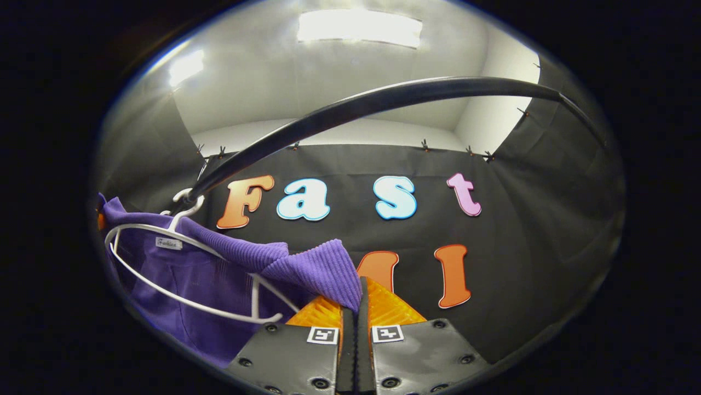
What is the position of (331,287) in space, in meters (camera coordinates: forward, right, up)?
(0.102, -0.013, -0.064)

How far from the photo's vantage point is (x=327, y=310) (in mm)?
89

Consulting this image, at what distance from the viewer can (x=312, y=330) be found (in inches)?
2.51

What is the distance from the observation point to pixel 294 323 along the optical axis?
7.4 cm

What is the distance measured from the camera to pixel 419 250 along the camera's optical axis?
0.491m

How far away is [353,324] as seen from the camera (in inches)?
3.03

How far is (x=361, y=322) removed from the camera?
0.076m

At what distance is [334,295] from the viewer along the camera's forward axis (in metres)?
0.098

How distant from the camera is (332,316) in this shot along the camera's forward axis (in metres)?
0.083

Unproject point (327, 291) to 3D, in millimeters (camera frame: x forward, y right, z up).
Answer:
(100, -16, -66)

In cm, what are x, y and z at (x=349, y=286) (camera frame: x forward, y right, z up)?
(10.4, -0.2, -6.4)

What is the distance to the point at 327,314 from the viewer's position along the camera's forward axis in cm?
8.6
